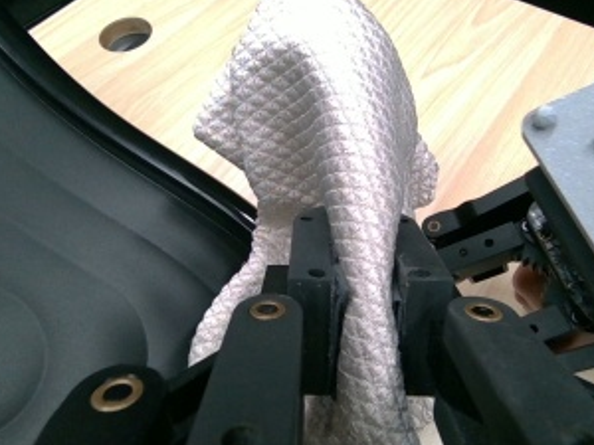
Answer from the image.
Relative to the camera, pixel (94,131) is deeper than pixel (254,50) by 0.046 m.
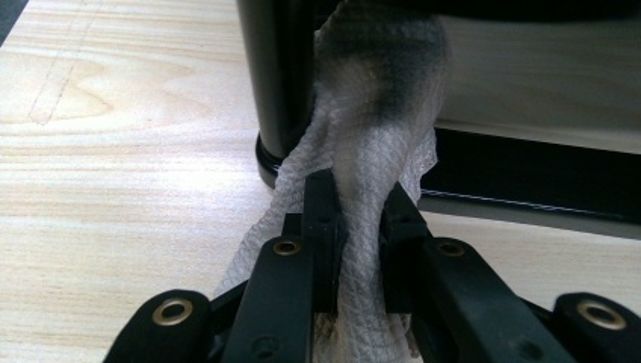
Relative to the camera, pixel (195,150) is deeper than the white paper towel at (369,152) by 0.041 m.
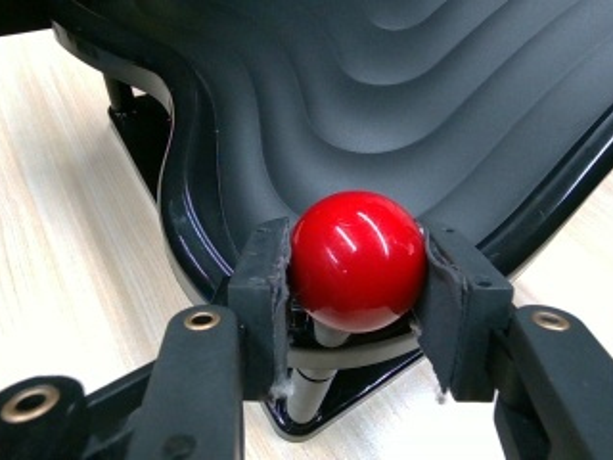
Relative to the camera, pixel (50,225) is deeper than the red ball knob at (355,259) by 0.177 m.
